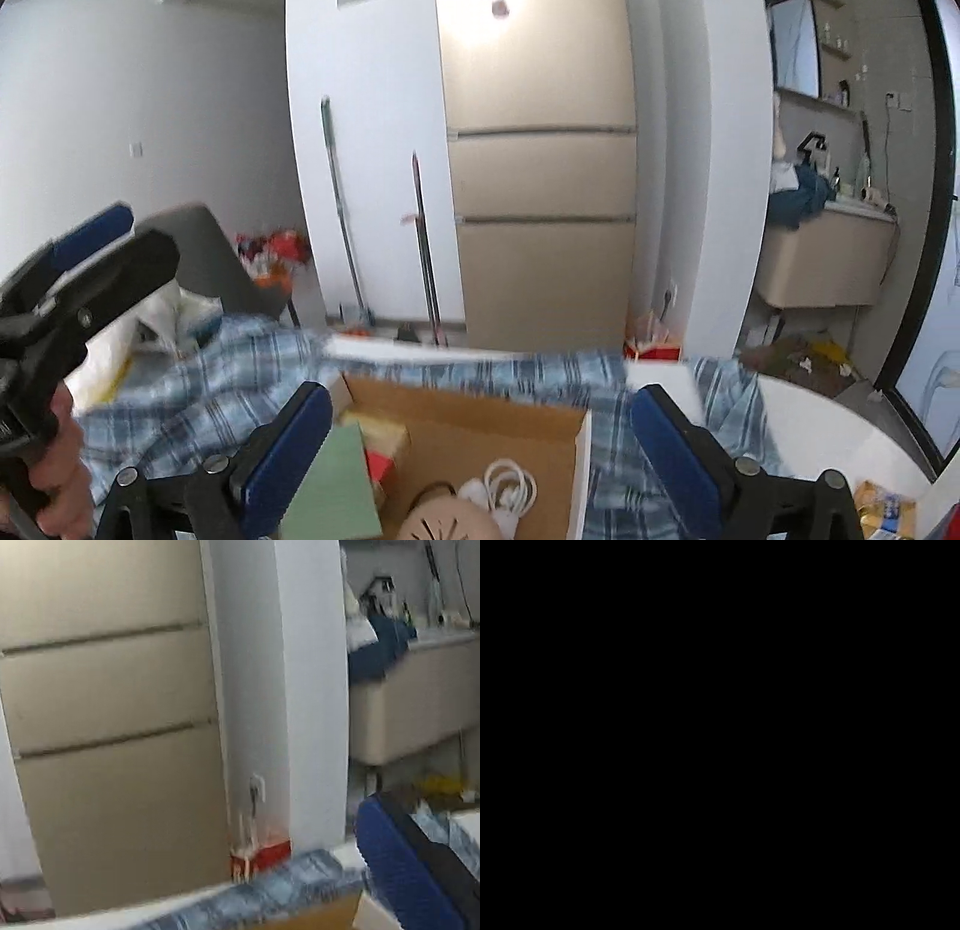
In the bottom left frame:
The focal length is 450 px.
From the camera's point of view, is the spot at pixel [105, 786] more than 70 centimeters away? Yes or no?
Yes
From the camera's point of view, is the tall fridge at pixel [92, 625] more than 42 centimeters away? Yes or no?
Yes
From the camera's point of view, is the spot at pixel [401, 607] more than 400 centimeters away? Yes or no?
No
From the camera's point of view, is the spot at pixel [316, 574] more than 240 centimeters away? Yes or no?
No
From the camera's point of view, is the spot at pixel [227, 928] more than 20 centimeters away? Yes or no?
Yes
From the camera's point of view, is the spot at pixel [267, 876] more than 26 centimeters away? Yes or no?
Yes
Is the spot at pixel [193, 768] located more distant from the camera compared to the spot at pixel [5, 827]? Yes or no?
No
